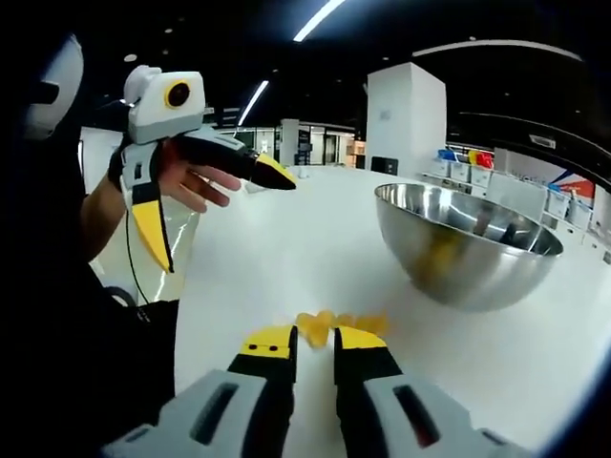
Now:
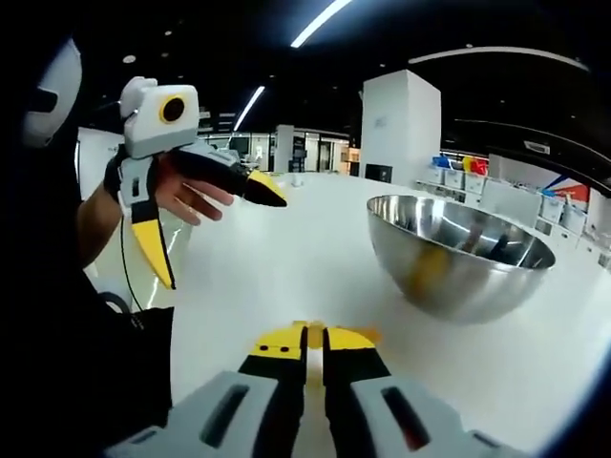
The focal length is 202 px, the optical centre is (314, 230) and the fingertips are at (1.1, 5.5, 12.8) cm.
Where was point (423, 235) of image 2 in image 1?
[432, 220]
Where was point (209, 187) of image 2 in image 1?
[215, 172]
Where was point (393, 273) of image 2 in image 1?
[403, 259]
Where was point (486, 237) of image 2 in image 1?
[494, 226]
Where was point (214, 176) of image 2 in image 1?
[220, 161]
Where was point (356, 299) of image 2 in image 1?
[366, 288]
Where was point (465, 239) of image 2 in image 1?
[473, 227]
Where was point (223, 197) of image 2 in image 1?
[230, 182]
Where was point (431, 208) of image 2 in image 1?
[438, 197]
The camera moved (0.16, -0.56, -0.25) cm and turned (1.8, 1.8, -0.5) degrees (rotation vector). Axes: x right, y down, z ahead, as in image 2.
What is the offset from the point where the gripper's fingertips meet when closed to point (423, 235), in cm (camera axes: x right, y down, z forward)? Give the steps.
In image 1: (432, 220)
Lens distortion: too large to triangulate
Estimated depth ≈ 21.5 cm
Right of the camera ≈ 12.9 cm
Down from the camera ≈ 0.5 cm
Offset = (right, down, depth) - fingertips = (12.9, 0.5, 21.5) - (1.1, 5.5, 12.8) = (11.8, -5.0, 8.7) cm
Between the fingers? no
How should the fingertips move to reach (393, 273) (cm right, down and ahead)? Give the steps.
In image 1: (403, 259)
Lens distortion: small
Corrected for the turn = (403, 259) rotated by (-1.8, -1.8, 0.5) degrees = (396, 266)
Shift in y = 266 - 273 = -7 px, too small to triangulate
Estimated depth ≈ 13.9 cm
Right of the camera ≈ 5.9 cm
Down from the camera ≈ 3.1 cm
Offset = (right, down, depth) - fingertips = (5.9, 3.1, 13.9) - (1.1, 5.5, 12.8) = (4.8, -2.4, 1.1) cm
Between the fingers? no
